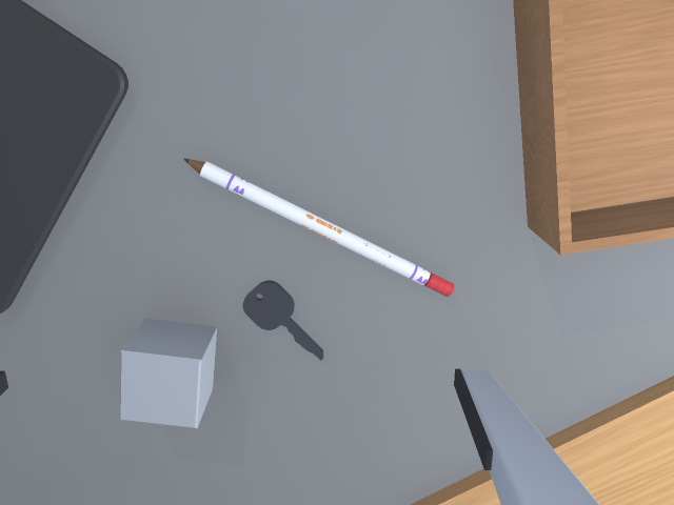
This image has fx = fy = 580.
camera range to the block @ x=166, y=372	10.9 inches
the surface at x=258, y=457 / the pen @ x=321, y=226 distance	5.7 inches
viewer distance to the pen @ x=321, y=226	11.2 inches
the key @ x=277, y=314 distance to camera	12.0 inches
the key @ x=277, y=314 ↔ the block @ x=166, y=372 distance	2.5 inches
